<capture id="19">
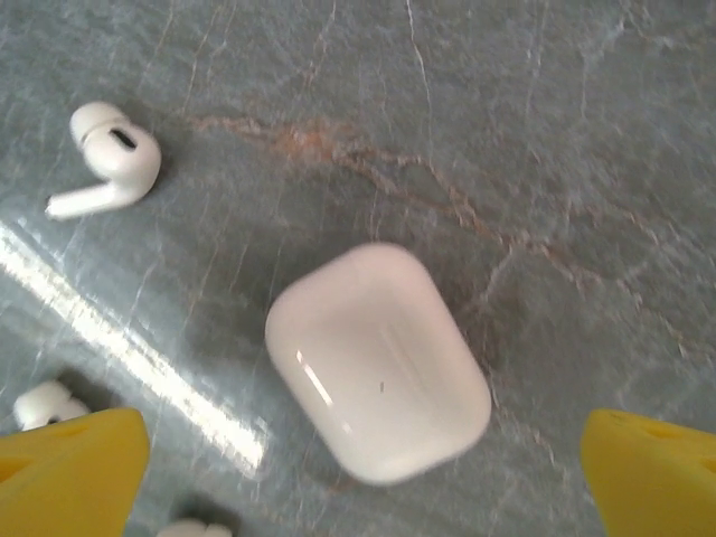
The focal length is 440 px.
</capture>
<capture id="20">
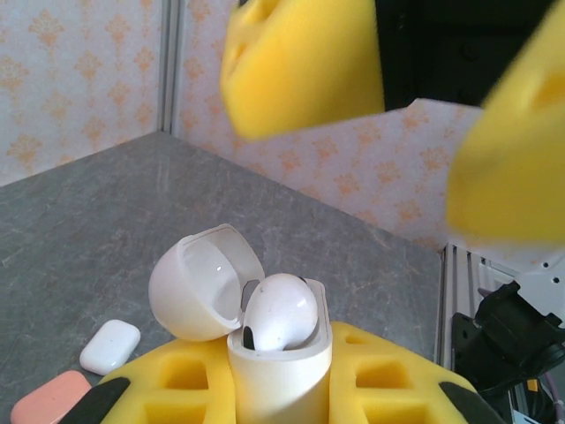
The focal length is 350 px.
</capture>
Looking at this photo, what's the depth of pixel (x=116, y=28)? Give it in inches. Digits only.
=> 26.0
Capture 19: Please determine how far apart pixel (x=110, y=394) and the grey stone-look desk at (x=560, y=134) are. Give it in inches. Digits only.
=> 5.6
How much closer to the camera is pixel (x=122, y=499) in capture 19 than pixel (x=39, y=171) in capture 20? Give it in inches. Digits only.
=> 21.2
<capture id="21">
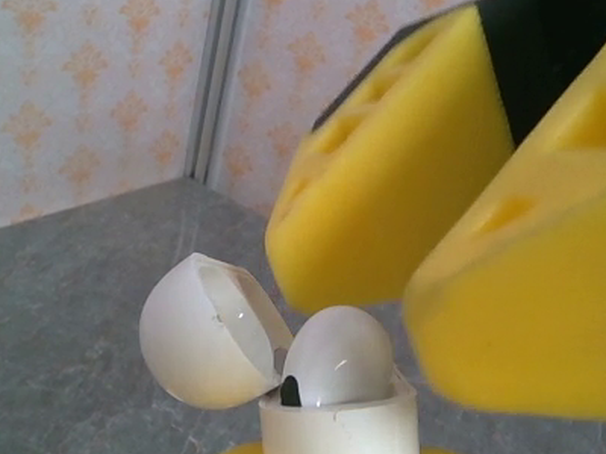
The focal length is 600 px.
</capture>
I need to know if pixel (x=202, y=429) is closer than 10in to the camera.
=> Nope.
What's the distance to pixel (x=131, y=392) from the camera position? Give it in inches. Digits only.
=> 19.5
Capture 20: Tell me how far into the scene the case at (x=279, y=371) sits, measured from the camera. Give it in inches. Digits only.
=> 2.4
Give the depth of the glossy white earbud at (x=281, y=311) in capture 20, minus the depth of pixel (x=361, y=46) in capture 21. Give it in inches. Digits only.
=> -27.0
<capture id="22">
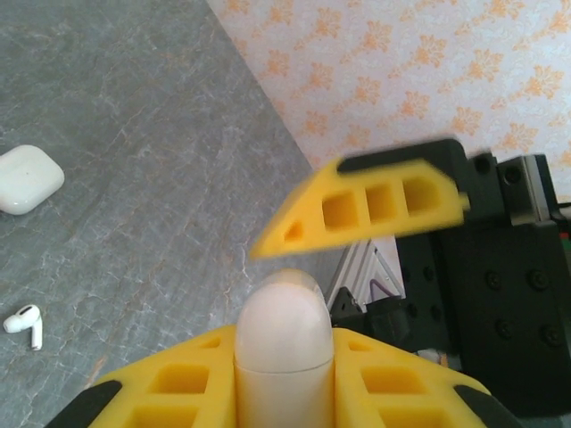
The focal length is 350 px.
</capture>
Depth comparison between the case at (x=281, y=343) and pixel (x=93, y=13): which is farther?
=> pixel (x=93, y=13)
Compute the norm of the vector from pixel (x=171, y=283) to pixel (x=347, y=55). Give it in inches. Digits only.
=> 20.8
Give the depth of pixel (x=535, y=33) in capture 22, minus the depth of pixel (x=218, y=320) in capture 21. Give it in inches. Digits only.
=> 18.6
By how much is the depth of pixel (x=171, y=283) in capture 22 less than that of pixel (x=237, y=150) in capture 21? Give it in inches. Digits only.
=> 21.1
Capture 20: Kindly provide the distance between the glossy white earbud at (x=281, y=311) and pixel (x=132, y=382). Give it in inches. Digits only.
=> 1.3
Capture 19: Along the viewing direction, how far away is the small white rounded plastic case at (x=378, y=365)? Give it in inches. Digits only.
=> 4.1
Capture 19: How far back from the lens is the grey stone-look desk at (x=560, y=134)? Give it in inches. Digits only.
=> 4.5
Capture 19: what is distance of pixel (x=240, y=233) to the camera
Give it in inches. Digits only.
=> 4.6
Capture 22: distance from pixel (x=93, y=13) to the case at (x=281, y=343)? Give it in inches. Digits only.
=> 19.8
